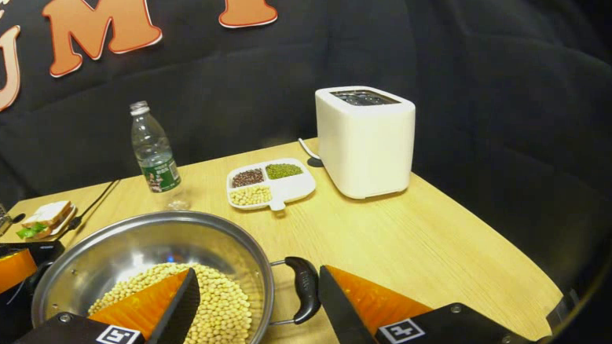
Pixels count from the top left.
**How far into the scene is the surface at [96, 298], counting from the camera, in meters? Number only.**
0.186

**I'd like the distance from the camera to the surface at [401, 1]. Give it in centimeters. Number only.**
62.2

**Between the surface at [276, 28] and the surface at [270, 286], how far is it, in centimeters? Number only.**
66.6

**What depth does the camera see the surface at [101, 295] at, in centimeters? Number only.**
19.4

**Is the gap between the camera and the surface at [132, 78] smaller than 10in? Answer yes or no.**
No

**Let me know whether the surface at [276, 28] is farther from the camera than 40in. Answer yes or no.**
No

